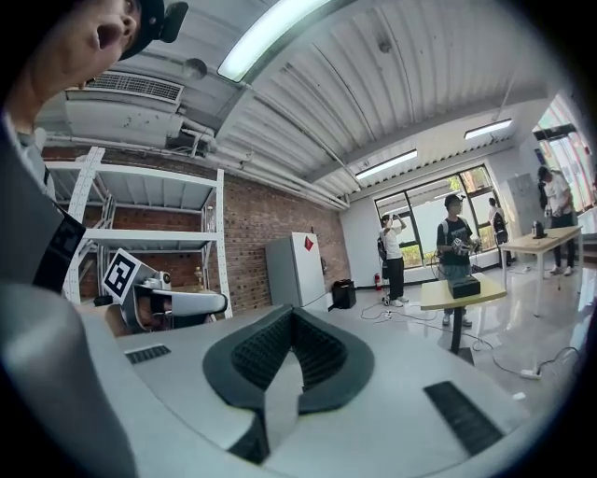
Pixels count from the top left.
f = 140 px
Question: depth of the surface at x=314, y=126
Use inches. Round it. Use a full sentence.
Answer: Relative to the camera, the surface at x=314, y=126 sits at a depth of 63 in.

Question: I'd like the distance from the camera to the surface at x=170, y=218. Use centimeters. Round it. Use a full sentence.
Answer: The surface at x=170, y=218 lies at roughly 114 cm from the camera.

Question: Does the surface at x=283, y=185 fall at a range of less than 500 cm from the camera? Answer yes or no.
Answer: yes

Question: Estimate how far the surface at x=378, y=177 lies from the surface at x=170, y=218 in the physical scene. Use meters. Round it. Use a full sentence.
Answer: The distance separating the surface at x=170, y=218 and the surface at x=378, y=177 is roughly 4.19 m.

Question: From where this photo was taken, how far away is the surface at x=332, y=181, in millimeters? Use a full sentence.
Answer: The distance from the camera to the surface at x=332, y=181 is 3164 mm.

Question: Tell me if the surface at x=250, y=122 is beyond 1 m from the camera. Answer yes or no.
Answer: yes

